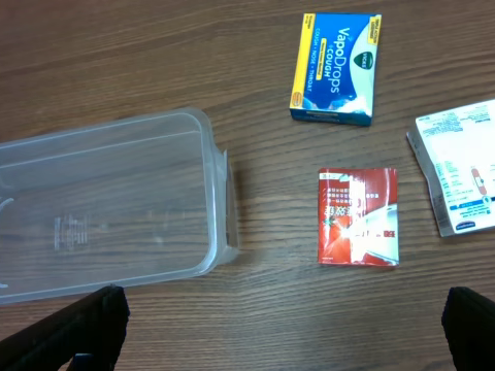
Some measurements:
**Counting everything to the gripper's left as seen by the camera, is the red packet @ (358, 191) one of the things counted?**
no

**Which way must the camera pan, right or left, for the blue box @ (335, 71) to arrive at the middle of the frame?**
right

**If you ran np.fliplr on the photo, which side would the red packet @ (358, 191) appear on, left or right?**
left

